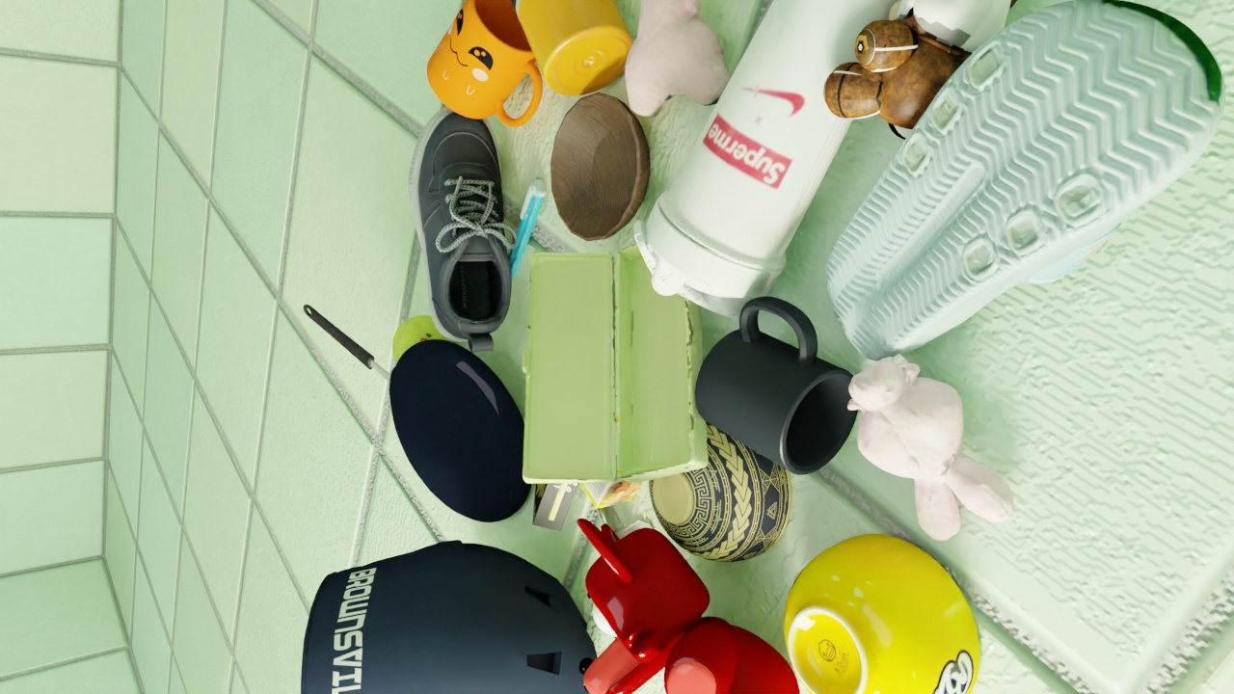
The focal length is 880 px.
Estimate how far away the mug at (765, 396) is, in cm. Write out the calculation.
Opposite edges: (711, 348), (850, 432)
True size ≈ 10.3 cm
Size in the image = √((850 - 711)² + (432 - 348)²) = 162 px
Distance = focal length · true size / size in the image = 880 · 10.3 / 162 = 56.0 cm
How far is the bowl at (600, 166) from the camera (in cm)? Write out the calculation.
Opposite edges: (600, 92), (600, 239)
True size ≈ 12.0 cm
Size in the image = 239 - 92 = 147 px
Distance = focal length · true size / size in the image = 880 · 12.0 / 147 = 71.8 cm
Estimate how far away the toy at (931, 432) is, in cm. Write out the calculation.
Opposite edges: (870, 365), (959, 531)
True size ≈ 10.7 cm
Size in the image = √((959 - 870)² + (531 - 365)²) = 188 px
Distance = focal length · true size / size in the image = 880 · 10.7 / 188 = 50.1 cm
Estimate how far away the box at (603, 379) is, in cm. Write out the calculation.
Opposite edges: (628, 247), (630, 481)
True size ≈ 17.0 cm
Size in the image = √((630 - 628)² + (481 - 247)²) = 234 px
Distance = focal length · true size / size in the image = 880 · 17.0 / 234 = 63.9 cm
